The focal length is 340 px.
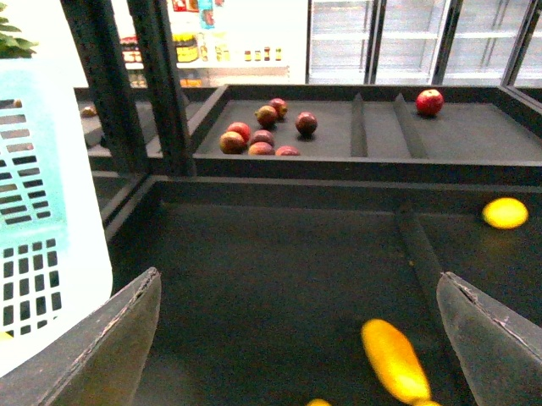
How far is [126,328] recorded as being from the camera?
7.8 centimetres

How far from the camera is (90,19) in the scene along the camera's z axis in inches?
26.16

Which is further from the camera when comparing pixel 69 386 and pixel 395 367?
pixel 395 367

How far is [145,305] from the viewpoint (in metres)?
0.087

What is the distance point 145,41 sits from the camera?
0.724m

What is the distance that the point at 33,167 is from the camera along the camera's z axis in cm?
36.1

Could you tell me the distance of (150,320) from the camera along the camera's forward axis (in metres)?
0.091

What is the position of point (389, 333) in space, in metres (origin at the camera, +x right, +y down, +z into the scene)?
(0.174, 0.186, 0.492)

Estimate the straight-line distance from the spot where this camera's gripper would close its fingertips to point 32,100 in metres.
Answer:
0.340

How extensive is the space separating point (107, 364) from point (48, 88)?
326mm

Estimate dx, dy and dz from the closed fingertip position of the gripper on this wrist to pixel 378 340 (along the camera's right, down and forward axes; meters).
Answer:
(0.148, 0.171, 0.386)

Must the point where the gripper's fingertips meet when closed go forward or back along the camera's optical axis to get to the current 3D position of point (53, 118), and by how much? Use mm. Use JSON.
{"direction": "forward", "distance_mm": 209}

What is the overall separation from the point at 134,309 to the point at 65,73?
0.300 meters

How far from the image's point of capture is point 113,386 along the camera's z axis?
76 mm

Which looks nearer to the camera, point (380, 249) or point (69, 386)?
point (69, 386)

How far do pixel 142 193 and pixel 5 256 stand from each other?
1.362ft

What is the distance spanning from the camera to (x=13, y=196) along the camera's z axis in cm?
37.3

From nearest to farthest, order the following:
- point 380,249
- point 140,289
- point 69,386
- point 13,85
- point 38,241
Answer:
point 69,386, point 140,289, point 13,85, point 38,241, point 380,249

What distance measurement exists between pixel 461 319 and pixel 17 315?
1.302 ft

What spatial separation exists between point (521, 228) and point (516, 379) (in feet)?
2.758

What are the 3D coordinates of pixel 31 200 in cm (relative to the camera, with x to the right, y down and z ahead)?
(-27.0, -0.7, 37.7)

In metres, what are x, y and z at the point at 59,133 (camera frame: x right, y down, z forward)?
(-0.175, -0.061, 0.277)

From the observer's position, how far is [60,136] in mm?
275

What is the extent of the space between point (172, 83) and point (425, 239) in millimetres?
663

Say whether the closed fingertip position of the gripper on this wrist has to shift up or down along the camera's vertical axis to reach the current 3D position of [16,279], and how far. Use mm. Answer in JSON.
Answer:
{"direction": "down", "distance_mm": 56}

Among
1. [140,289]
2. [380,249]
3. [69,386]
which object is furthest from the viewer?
[380,249]

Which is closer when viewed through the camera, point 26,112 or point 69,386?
point 69,386
